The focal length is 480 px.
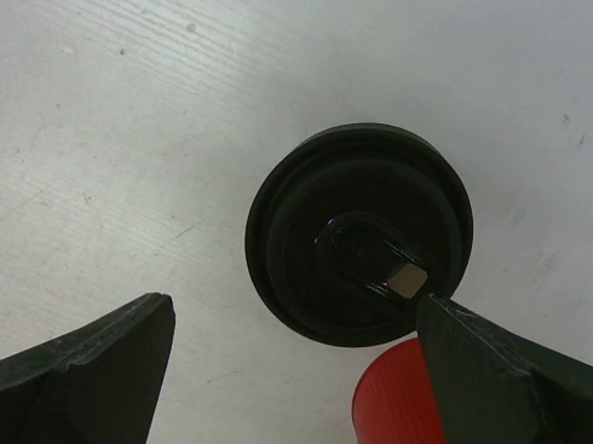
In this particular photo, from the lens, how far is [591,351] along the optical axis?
0.31 metres

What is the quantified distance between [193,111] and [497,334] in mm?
206

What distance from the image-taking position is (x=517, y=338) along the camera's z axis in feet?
0.32

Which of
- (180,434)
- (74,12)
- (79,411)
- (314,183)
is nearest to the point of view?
(79,411)

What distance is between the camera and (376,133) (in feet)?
0.56

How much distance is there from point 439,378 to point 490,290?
0.635 ft

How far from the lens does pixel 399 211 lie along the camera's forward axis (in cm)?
17.0

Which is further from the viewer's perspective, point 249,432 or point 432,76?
point 249,432

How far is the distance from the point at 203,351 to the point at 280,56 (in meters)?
0.18

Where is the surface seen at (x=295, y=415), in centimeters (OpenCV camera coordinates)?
(0.0, 13.0, 31.8)

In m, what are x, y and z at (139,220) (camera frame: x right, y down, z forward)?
(-0.091, -0.001, 0.276)

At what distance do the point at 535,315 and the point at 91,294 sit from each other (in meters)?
0.28

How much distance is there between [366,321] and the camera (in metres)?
0.18

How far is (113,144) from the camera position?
0.26 m

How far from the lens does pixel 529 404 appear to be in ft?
0.25

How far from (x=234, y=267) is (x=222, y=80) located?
0.355ft

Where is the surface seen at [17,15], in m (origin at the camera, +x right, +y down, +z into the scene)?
(-0.144, -0.107, 0.243)

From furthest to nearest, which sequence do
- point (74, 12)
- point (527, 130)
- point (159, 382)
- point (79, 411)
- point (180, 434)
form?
point (180, 434), point (527, 130), point (74, 12), point (159, 382), point (79, 411)

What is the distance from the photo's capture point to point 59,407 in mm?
77

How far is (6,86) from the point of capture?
0.25 m

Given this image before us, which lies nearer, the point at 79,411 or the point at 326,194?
the point at 79,411

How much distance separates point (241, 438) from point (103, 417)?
0.25 meters
